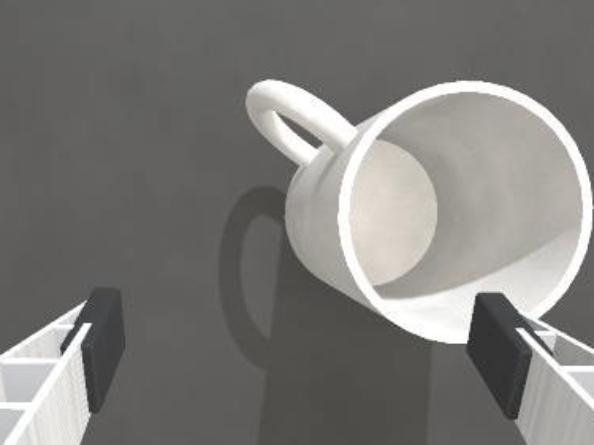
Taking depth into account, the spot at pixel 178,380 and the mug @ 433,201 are 5.9 inches apart.
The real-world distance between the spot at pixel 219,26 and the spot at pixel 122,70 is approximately 1.9 inches.
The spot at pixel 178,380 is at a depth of 10.6 inches.
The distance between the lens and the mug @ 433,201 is 11.1 inches.
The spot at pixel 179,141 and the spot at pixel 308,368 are 4.9 inches apart.
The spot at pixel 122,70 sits 10.3 inches from the camera.
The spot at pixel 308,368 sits 11.0 inches from the camera.
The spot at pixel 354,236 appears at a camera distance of 10.9 inches.
